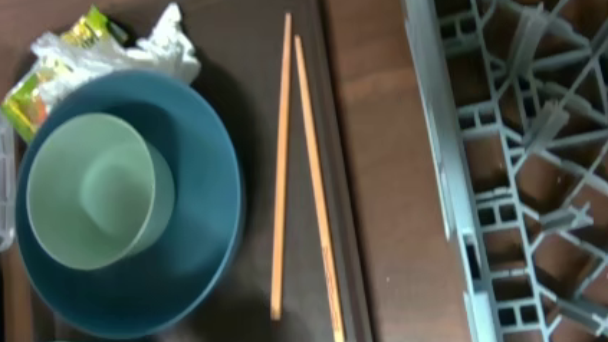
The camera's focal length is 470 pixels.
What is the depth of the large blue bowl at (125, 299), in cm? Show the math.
Actual span ≈ 19.8 cm
Edges: (120, 73), (139, 335)
Apparent span = sqrt((139 - 120)^2 + (335 - 73)^2) = 263 px
Distance from the camera = focal length * actual span / apparent span = 470 * 19.8 / 263 = 35.4 cm
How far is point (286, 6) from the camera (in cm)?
37.3
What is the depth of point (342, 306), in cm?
34.3
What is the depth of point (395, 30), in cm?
34.9
